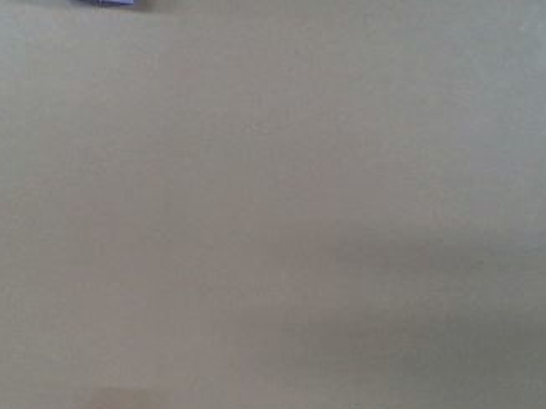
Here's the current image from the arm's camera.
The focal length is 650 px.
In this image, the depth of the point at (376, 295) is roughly 0.572 m.
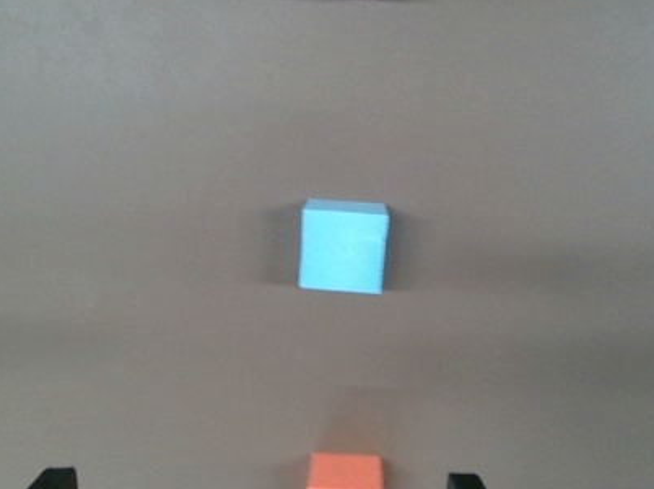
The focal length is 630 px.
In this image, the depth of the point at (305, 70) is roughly 0.500 m.
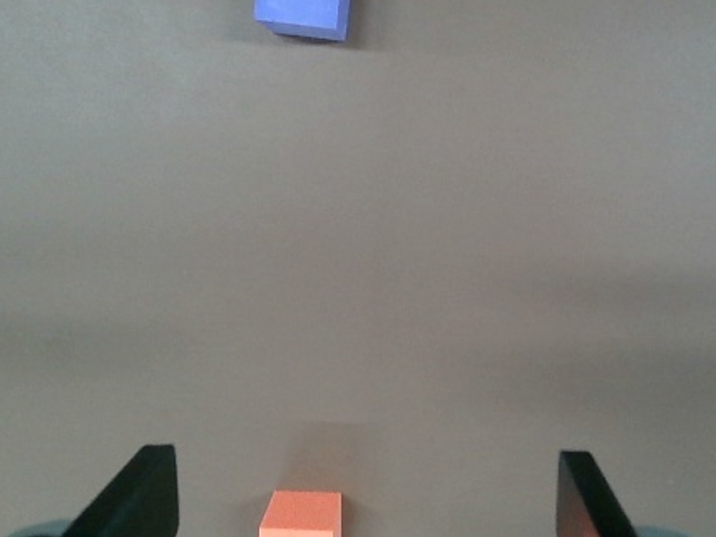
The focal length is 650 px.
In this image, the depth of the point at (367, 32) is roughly 0.512 m.
